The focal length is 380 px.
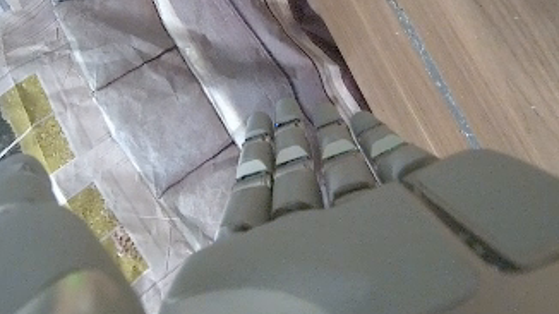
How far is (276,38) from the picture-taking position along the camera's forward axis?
23.61 inches

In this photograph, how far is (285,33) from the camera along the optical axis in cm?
60.4

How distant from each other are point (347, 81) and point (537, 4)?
0.420 m

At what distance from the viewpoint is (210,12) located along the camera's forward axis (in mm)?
599

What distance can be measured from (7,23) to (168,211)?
16.58 inches

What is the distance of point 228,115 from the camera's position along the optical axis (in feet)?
1.928

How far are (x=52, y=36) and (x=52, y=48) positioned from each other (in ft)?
0.079

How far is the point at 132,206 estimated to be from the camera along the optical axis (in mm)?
573

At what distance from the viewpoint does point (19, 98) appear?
1.830 feet

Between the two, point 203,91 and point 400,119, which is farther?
point 203,91

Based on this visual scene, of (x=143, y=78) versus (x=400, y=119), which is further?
(x=143, y=78)

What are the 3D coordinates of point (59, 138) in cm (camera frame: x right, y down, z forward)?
(-33.0, -2.6, 54.5)

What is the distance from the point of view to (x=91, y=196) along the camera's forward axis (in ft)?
1.818

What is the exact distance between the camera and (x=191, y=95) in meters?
0.573

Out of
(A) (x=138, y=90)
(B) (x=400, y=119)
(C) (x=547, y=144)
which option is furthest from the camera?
(A) (x=138, y=90)

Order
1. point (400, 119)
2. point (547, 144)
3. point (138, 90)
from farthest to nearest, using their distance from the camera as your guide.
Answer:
point (138, 90), point (400, 119), point (547, 144)

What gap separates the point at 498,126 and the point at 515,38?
7.8cm

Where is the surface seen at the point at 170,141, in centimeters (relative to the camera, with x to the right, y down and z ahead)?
(-17.1, -2.3, 58.2)

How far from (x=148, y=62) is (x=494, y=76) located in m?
0.487

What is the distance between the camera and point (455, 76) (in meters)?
0.306

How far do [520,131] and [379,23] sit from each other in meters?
0.181

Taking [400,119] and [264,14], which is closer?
[400,119]

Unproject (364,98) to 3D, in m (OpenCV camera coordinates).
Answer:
(0.132, -0.087, 0.613)
